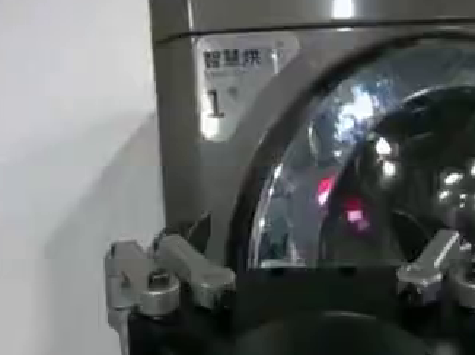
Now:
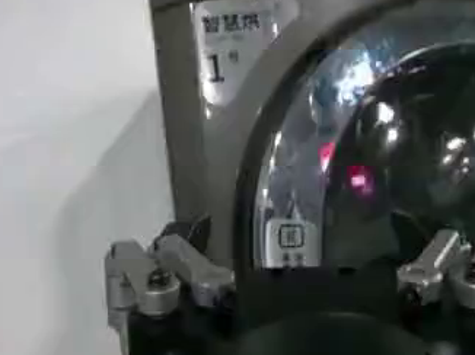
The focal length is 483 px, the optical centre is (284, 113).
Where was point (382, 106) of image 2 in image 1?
[382, 143]
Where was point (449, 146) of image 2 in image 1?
[447, 181]
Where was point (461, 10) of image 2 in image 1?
[461, 52]
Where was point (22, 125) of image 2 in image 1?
[18, 143]
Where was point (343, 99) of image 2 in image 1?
[342, 135]
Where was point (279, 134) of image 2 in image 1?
[278, 167]
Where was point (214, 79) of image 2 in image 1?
[214, 114]
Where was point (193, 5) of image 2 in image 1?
[194, 39]
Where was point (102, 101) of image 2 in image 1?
[100, 121]
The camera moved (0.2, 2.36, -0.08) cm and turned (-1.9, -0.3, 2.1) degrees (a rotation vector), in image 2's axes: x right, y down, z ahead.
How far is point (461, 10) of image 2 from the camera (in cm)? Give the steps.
In image 1: (461, 52)
Lens distortion: small
Corrected for the turn = (461, 52) rotated by (1.9, 0.3, -2.1) degrees = (462, 29)
Shift in y = 29 - 10 = 19 px
Pixels from centre = 29 - 113 = -84 px
Depth = (focal length * move down - pixels from centre * move ahead) / shift = (483 * 2.36 - (-84) * (-0.08)) / 19 = (1139.88 - 6.72) / 19 = 1133.16 / 19 = 59.6 cm
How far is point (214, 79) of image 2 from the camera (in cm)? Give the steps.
In image 1: (214, 114)
Lens distortion: small
Corrected for the turn = (214, 114) rotated by (1.9, 0.3, -2.1) degrees = (216, 101)
Shift in y = 101 - 79 = 22 px
Pixels from centre = 101 - 113 = -12 px
Depth = (focal length * move down - pixels from centre * move ahead) / shift = (483 * 2.36 - (-12) * (-0.08)) / 22 = (1139.88 - 0.96) / 22 = 1138.92 / 22 = 51.8 cm
